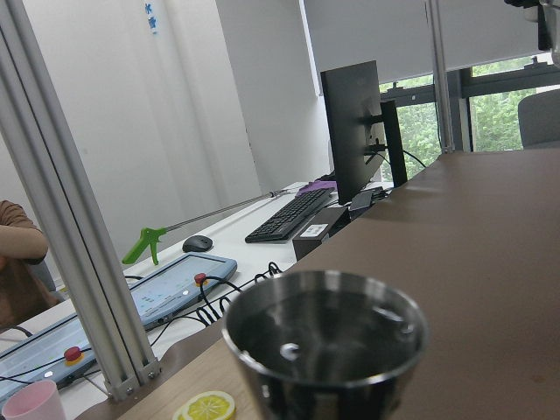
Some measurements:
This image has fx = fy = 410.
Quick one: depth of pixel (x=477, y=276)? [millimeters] 631 mm or so.
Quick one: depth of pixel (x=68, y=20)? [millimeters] 2277 mm or so.
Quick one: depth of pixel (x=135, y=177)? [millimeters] 2630 mm or so.
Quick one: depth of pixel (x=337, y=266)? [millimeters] 761 mm or so.
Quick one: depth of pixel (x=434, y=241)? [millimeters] 772 mm or so.
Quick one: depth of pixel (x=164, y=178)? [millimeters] 2798 mm or so.
